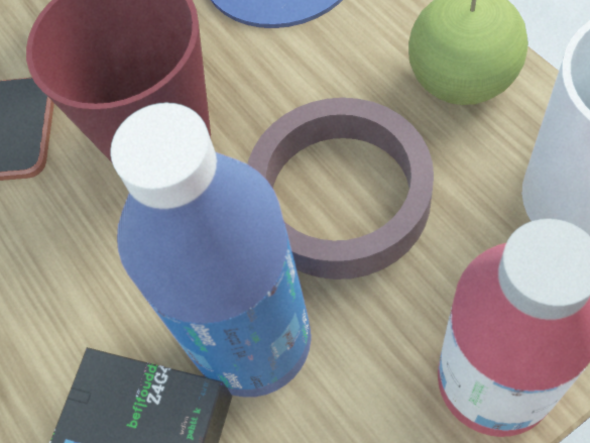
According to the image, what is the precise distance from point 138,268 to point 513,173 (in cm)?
23.7

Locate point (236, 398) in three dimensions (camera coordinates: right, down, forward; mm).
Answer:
(-29, 88, 384)

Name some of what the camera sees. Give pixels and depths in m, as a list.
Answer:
- bottle (210, 251): 0.256 m

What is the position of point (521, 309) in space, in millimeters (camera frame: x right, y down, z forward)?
(74, 29, 257)

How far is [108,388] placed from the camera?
362 millimetres

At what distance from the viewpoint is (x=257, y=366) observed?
1.122 feet

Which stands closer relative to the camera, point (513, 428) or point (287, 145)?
point (513, 428)

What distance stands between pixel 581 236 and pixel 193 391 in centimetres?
18.9

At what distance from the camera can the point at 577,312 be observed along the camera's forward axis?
26.1 centimetres

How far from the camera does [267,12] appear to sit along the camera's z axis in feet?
1.602

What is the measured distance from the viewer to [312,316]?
1.309 feet

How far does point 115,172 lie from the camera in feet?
1.480

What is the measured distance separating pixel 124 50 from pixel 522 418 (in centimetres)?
28.0

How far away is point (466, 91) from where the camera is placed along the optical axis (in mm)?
413

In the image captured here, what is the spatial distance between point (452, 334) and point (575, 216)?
108mm

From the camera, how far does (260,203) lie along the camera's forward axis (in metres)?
0.270
